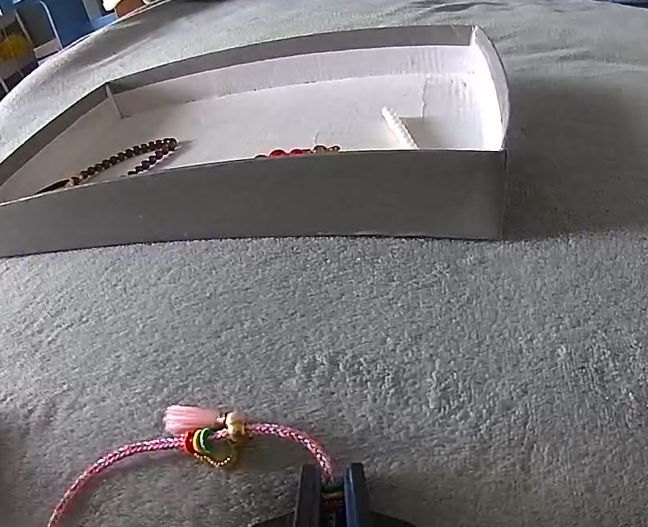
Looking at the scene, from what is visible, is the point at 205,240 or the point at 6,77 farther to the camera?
the point at 6,77

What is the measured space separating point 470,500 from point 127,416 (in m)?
0.10

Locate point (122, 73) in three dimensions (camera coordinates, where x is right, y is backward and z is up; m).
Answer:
(-0.250, -0.563, 0.252)

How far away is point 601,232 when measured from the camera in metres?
0.17

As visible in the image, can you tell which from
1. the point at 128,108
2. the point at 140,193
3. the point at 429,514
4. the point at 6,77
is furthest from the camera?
the point at 6,77

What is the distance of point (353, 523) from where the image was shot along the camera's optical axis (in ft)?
0.28

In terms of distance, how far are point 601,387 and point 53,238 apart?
0.802ft

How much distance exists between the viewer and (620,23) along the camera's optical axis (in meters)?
0.49

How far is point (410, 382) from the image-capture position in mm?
133

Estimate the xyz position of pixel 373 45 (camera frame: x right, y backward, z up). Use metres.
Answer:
(0.033, -0.318, 0.152)

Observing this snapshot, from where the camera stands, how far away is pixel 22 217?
0.22 metres

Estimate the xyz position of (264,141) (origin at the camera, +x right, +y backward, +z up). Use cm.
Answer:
(-3.3, -27.5, 7.0)

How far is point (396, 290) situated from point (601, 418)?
0.08m

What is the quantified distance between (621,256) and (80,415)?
19.8 centimetres

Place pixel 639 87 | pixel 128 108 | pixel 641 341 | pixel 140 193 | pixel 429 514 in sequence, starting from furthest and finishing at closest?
1. pixel 128 108
2. pixel 639 87
3. pixel 140 193
4. pixel 641 341
5. pixel 429 514

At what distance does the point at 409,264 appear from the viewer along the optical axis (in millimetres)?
174

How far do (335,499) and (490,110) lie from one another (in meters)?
0.20

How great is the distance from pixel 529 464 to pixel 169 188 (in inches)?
6.35

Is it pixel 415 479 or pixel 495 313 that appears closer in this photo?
pixel 415 479

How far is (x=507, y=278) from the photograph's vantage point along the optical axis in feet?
0.52

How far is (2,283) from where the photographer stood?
0.742 feet

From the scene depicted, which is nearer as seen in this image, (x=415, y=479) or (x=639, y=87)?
(x=415, y=479)

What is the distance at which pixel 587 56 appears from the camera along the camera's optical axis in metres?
0.37
